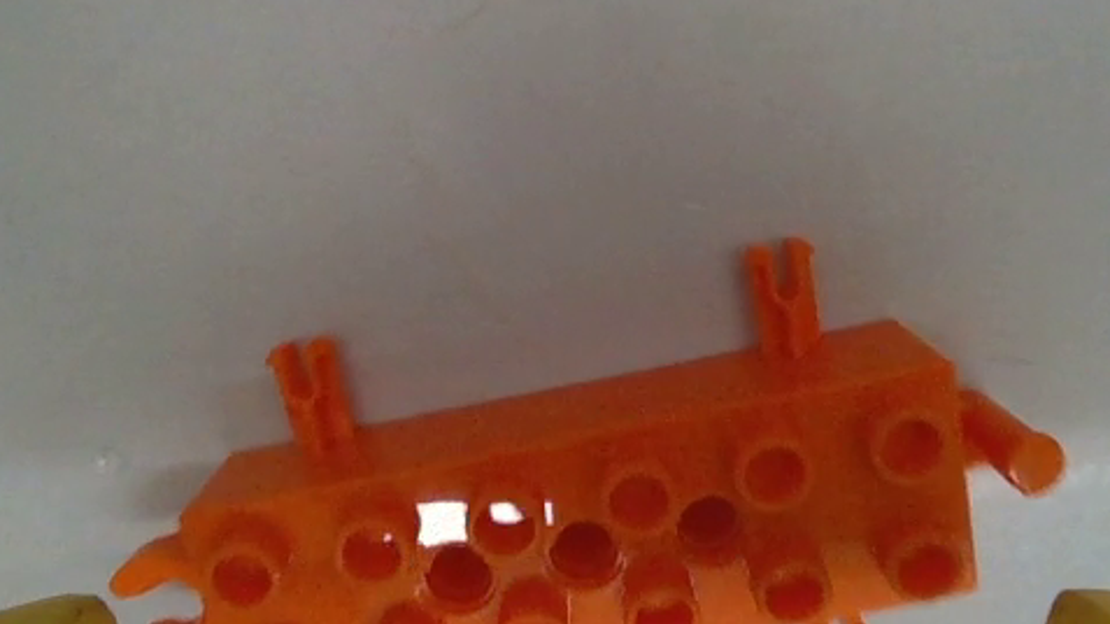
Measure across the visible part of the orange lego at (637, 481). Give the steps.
Physical size ≈ 11.8 cm
Endpoints: (115, 590), (997, 407)
Size in the image = √((997 - 115)² + (590 - 407)²) = 901 px
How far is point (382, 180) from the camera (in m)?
0.119
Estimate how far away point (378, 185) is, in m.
0.119
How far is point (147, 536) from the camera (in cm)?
13.2
